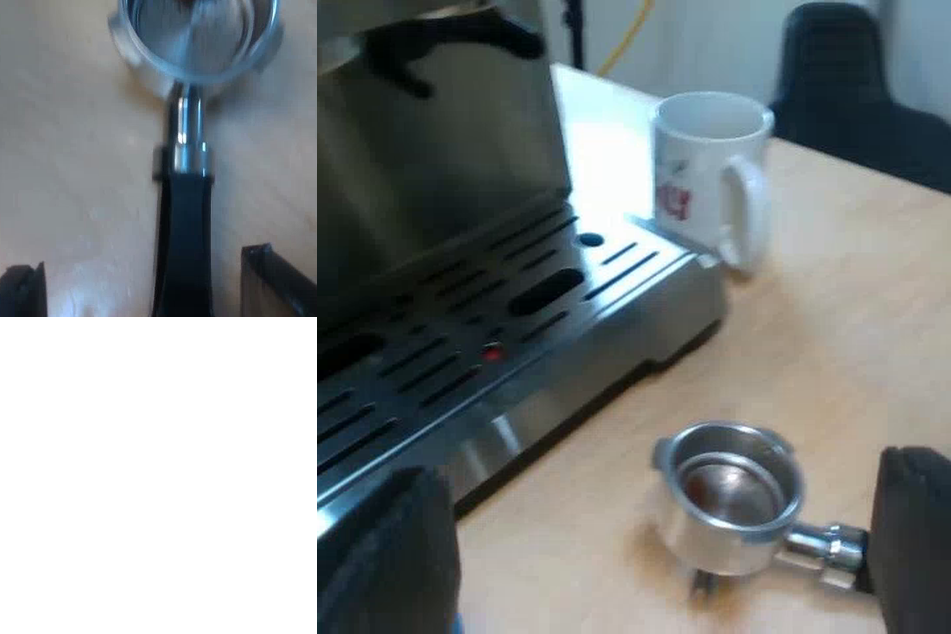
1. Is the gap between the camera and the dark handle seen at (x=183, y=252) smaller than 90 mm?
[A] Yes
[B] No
[B]
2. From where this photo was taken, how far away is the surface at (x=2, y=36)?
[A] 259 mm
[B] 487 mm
[A]
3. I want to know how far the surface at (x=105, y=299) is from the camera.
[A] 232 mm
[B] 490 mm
[A]
